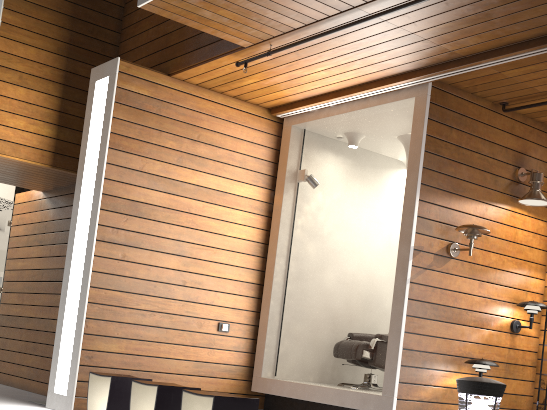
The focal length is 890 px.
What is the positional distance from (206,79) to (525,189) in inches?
119

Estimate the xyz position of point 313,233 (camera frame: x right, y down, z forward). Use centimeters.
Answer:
(40, 28, 881)

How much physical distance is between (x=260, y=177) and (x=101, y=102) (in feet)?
5.36

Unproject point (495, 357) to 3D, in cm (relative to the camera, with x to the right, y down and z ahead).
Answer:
(193, 132, 751)

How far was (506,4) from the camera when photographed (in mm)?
5714

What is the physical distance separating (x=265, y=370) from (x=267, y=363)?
7cm

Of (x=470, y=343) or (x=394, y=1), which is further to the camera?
(x=470, y=343)

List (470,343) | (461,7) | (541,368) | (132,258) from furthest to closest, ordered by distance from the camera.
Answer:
(132,258), (470,343), (461,7), (541,368)

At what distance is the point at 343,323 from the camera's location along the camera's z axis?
8953mm

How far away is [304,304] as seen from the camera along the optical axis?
8690mm

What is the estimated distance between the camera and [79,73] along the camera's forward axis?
903 centimetres

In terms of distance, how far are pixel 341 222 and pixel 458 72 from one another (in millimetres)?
2577

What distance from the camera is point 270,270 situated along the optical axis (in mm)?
8563

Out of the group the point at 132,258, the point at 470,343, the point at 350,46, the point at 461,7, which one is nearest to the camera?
the point at 461,7

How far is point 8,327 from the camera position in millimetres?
10570

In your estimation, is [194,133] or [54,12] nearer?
[194,133]

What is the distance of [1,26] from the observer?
8.63 metres

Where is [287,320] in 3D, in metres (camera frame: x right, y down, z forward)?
(0.13, 1.12, 8.56)

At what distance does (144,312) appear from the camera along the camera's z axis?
7.91 meters

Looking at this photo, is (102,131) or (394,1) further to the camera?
(102,131)

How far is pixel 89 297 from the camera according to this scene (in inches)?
300

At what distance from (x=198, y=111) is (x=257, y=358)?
238 cm

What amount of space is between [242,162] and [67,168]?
1.71 meters
